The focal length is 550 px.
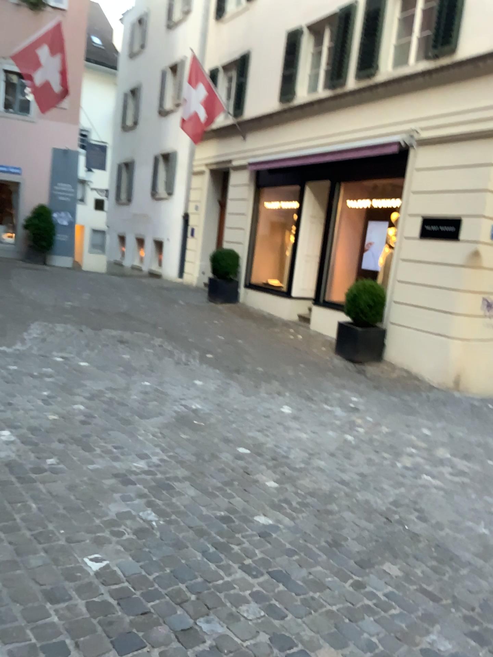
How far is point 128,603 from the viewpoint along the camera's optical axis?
2020 millimetres

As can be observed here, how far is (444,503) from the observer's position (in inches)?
148

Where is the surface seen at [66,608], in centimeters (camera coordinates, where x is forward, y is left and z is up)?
(194, 63, -101)

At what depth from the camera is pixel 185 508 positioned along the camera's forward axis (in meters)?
2.88

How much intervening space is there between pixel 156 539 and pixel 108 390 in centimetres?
246

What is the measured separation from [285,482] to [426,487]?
1.14 meters

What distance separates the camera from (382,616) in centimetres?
228

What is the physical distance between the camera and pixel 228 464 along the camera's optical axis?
12.1 ft

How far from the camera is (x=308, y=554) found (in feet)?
8.68

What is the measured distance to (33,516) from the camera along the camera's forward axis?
2.48m

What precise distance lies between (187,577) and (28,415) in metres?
2.02

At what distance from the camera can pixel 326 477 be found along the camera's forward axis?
3.79m

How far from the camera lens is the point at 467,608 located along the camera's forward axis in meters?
2.48

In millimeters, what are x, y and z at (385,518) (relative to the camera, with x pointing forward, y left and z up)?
(3283, -833, -1176)

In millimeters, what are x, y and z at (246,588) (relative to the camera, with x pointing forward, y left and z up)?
(2262, -4, -1095)

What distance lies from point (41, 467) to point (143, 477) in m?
0.56
